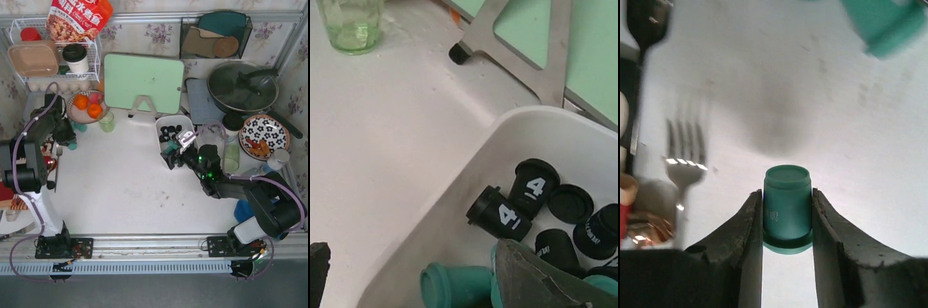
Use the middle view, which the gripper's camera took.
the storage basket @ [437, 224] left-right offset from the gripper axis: Right by 2.3 cm.
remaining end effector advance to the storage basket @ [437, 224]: 7.3 cm.
